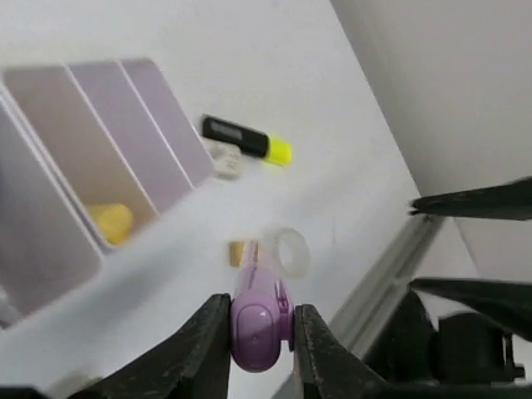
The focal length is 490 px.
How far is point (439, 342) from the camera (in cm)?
53.5
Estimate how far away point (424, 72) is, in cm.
70.0
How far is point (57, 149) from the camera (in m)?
0.262
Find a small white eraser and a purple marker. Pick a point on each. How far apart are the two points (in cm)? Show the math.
Small white eraser: at (224, 153), depth ≈ 45.5 cm
Purple marker: at (261, 306), depth ≈ 13.2 cm
Difference in the image plane ≈ 11.7 cm
Depth difference = 45.5 - 13.2 = 32.3 cm
Total distance = sqrt(difference in the image plane^2 + depth difference^2) = sqrt(11.7^2 + 32.3^2) = 34.4 cm
